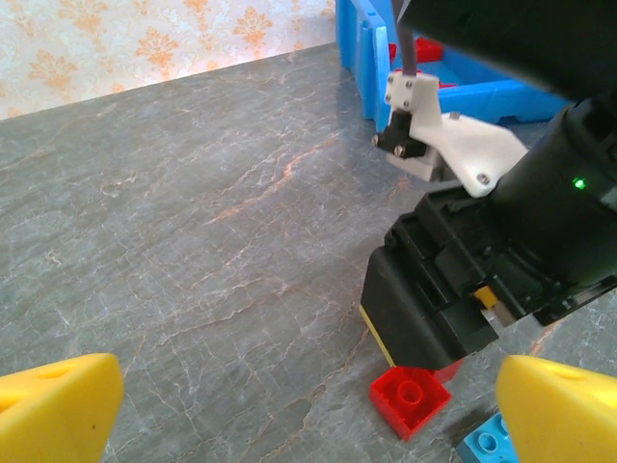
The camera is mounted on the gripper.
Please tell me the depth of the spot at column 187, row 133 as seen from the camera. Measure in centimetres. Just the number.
44.5
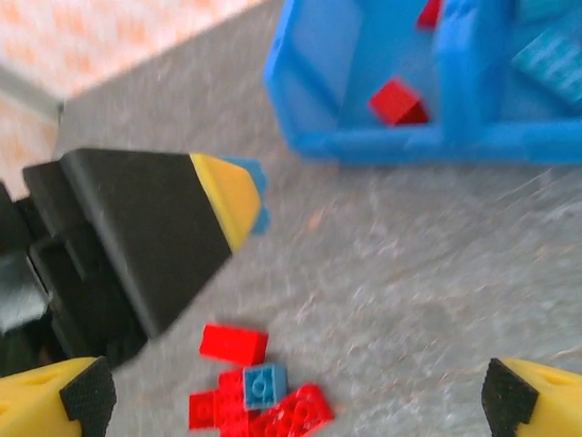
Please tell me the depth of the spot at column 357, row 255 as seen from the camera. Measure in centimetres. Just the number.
36.6
